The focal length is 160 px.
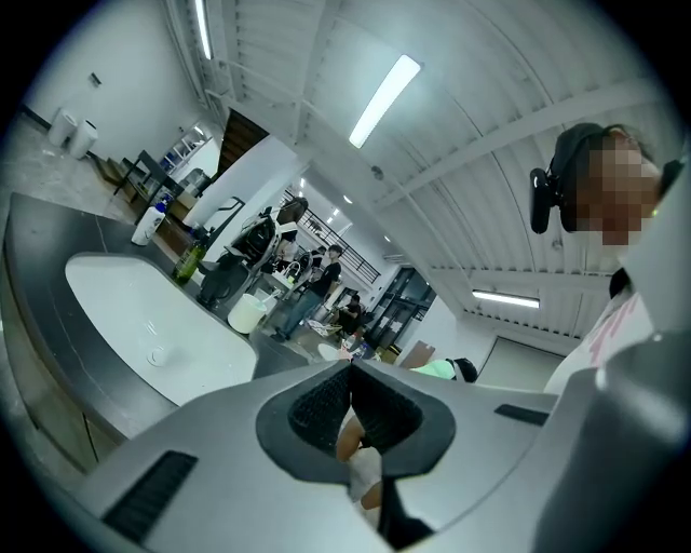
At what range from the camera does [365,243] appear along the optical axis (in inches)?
214.63

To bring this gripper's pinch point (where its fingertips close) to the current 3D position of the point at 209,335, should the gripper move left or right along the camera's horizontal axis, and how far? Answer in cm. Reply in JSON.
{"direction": "left", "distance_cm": 32.6}

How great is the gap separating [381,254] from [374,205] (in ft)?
10.309

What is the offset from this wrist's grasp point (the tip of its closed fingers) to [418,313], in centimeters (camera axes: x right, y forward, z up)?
(247.8, 534.2, -116.7)

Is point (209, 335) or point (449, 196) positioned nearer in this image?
point (209, 335)

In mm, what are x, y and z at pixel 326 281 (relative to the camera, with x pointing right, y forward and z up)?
(-327, 2460, -31)

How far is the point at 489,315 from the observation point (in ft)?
10.272

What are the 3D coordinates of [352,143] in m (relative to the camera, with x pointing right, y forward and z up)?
(0.051, 1.561, 1.576)

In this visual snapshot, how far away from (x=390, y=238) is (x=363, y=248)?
255.5 centimetres

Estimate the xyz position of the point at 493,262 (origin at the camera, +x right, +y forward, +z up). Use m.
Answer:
(2.205, 1.980, 0.249)

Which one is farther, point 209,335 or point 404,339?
point 404,339

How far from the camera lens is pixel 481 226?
1.702m

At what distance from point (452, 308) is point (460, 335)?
0.749m

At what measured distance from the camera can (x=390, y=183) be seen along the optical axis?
2.164 m

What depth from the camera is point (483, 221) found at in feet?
5.345

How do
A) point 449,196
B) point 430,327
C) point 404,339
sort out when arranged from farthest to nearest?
point 404,339 > point 430,327 > point 449,196

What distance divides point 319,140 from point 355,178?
0.889 meters

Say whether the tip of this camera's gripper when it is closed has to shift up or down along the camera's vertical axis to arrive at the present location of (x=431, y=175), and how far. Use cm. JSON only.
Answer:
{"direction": "up", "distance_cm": 118.3}

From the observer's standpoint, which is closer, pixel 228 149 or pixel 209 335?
pixel 209 335

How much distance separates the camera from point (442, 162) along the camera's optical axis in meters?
1.302

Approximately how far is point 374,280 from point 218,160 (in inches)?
226.36

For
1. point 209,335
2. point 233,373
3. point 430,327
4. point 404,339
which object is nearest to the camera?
point 233,373

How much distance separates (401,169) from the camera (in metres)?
1.830

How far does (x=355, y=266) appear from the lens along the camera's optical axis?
17.848ft

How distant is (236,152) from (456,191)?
4257 millimetres

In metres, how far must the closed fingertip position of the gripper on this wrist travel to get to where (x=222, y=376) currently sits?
0.295

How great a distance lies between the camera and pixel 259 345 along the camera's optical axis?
42.9 cm
